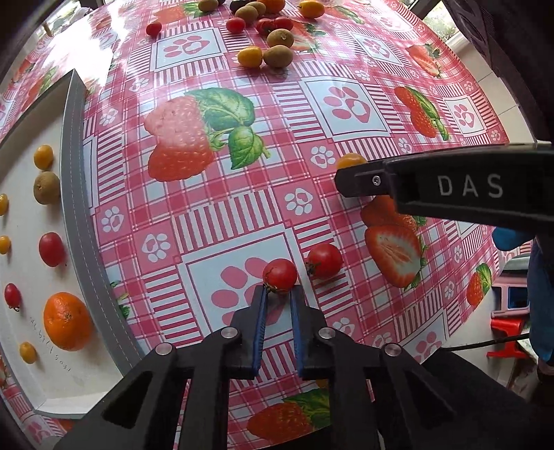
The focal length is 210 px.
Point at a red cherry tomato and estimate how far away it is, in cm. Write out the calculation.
Pixel: (324, 261)
Endpoints: (308, 254), (341, 267)
Size in the image = √((341 − 308)² + (267 − 254)²) = 35 px
Physical size ≈ 2.2 cm
Depth = focal length × physical size ÷ size in the image = 210 × 2.2 ÷ 35 = 13.2 cm
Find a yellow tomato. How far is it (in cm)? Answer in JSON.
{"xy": [349, 160], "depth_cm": 12.8}
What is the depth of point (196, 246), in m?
0.125
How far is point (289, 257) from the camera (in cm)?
13.5
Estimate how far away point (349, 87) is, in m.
0.163
